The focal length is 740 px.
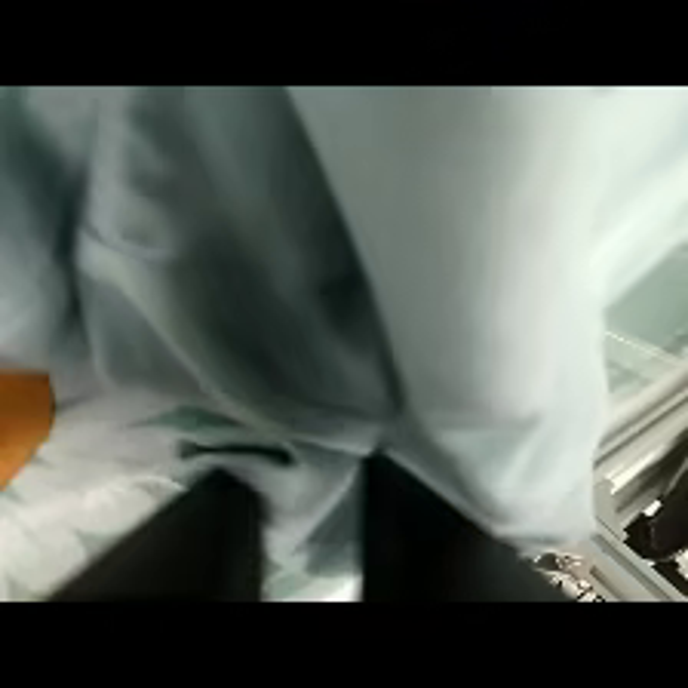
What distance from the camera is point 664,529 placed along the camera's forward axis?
0.58 metres
